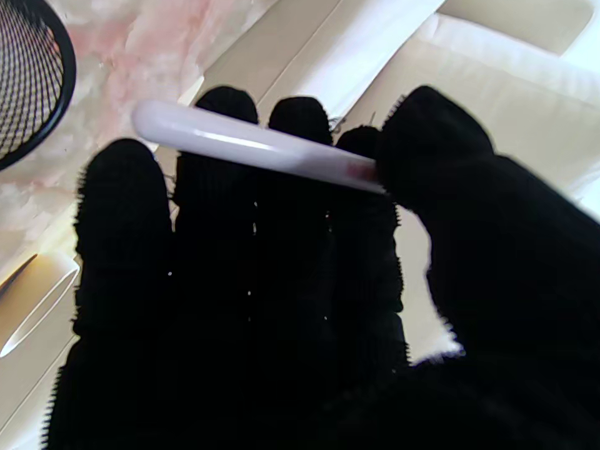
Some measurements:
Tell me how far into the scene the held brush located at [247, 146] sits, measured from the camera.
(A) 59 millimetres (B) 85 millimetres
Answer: B
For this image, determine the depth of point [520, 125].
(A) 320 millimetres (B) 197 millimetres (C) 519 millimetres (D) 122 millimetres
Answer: A
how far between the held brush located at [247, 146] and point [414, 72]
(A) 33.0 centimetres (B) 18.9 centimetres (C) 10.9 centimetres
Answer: A
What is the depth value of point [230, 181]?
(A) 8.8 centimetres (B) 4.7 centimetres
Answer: A
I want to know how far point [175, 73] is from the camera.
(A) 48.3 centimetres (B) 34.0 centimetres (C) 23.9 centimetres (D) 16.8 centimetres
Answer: B
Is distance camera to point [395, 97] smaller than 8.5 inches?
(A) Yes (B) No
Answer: B
